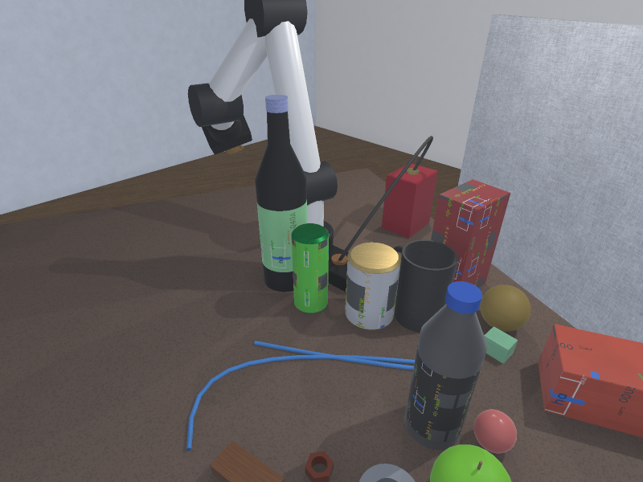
(1) I'd like to know the distance between the ball at <505, 308> and the spot at <416, 185>. Measure in cm. Leave out the unit.
Solution: 28.2
(2) Find the distance between the can at <310, 267> and the nut at <319, 459>. Measure in cm. Leave out the unit.
Solution: 24.2
(3) What depth does the camera see the box at <471, 226> at? Measure in cm. Leave out the unit.
Solution: 56.6
